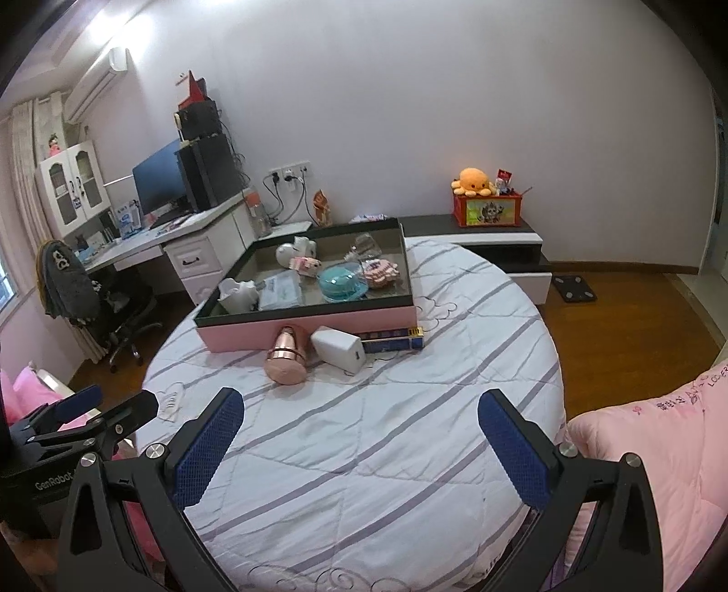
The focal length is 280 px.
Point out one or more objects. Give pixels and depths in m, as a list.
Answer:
- low black-and-white cabinet (501, 246): 1.115 m
- black PC tower (209, 171): 1.114 m
- dark monitor (159, 187): 1.305 m
- red box (487, 210): 1.173 m
- white desk (191, 228): 1.050 m

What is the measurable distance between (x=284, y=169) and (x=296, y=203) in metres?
0.217

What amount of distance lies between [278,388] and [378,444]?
12.9cm

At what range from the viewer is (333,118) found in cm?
117.3

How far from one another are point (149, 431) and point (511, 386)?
41.2 cm

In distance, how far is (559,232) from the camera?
1351 mm

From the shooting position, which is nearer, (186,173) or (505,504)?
(505,504)

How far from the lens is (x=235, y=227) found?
4.249ft

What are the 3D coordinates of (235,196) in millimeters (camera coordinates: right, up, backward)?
(-652, 606, -1289)

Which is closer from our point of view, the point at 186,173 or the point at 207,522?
the point at 207,522

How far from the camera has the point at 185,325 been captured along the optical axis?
1.371ft

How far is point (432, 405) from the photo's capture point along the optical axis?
23.8 centimetres

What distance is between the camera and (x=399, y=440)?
21.7 cm

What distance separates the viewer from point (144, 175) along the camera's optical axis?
1247 mm

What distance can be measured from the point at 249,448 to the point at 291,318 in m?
0.148

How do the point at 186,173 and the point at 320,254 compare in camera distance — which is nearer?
the point at 320,254

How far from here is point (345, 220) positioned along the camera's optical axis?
1529mm

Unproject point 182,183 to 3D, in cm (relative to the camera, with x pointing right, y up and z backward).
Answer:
(-104.3, 75.8, -128.6)
